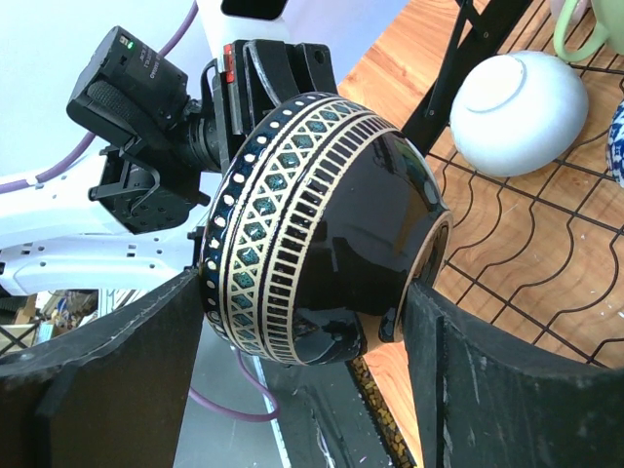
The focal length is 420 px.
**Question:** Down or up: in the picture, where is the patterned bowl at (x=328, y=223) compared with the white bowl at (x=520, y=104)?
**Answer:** Down.

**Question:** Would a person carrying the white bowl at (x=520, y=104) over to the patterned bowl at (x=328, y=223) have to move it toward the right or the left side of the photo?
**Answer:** Left.

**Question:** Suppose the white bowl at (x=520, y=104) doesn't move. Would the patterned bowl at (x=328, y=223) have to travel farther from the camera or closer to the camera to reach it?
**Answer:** Farther.

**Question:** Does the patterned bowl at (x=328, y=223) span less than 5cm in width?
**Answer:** No.

